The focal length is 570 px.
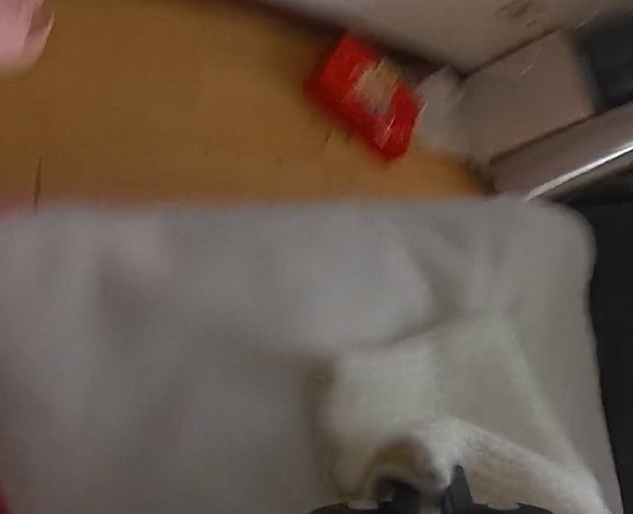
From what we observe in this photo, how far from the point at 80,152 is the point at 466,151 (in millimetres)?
1059

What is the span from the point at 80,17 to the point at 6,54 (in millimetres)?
166

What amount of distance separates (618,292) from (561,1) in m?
1.138

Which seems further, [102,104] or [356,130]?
[356,130]

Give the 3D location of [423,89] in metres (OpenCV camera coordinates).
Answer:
(0.265, -0.446, 1.437)

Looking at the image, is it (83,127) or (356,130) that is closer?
(83,127)

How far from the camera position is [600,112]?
1.249 metres

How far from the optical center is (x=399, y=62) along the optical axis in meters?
1.407

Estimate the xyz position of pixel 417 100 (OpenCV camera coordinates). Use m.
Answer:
(0.233, -0.385, 1.338)

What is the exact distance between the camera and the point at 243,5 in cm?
110.9

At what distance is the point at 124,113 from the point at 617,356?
834 mm

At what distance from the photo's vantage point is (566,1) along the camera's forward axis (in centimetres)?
117.8

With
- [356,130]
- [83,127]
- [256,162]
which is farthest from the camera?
[356,130]

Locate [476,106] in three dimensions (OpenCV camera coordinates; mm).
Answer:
(420, -422, 1485)

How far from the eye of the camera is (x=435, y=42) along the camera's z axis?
52.69 inches

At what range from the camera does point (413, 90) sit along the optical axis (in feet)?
4.401

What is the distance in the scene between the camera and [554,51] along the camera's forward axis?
1284mm

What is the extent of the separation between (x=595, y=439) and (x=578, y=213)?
13.6 cm

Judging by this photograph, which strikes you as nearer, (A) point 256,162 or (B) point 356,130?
(A) point 256,162

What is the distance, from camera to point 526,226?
0.269m

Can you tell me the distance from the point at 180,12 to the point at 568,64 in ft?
2.985

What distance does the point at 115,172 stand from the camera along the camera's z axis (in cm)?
86.3

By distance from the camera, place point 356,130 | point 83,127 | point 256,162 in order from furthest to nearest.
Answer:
point 356,130, point 256,162, point 83,127
